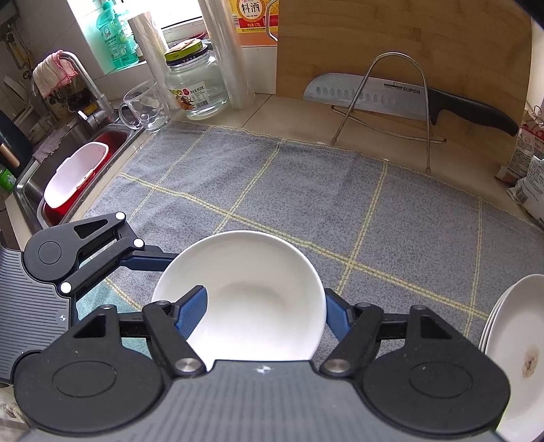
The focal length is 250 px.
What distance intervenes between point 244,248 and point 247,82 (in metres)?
0.368

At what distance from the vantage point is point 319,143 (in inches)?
13.53

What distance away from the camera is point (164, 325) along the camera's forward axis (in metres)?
0.074

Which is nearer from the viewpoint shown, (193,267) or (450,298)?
(193,267)

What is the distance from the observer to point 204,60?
0.363 metres

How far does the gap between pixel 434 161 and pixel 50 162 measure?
3.762 feet

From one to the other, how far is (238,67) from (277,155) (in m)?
0.188

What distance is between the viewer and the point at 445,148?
297mm

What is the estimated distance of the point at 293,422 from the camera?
0.039 meters

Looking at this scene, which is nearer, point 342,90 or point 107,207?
point 342,90

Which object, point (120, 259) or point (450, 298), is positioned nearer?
point (120, 259)

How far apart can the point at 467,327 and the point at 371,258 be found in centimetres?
13.3

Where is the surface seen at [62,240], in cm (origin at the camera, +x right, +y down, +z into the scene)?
(-13.2, 0.5, 12.8)

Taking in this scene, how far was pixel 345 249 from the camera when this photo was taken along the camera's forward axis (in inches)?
9.99

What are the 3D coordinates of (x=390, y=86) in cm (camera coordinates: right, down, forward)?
(15.4, -17.6, 23.9)

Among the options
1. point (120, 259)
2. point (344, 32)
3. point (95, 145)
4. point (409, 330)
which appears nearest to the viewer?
point (409, 330)

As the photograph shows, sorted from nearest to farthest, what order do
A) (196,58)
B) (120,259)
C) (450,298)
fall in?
(120,259) < (450,298) < (196,58)

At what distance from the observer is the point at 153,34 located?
13.47 inches

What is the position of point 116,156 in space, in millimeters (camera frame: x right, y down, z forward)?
(-301, -159, 444)

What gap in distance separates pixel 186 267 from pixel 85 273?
0.068 meters

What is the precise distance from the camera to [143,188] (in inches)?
14.53

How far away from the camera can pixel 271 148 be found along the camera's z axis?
0.349m

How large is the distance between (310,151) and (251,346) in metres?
0.271
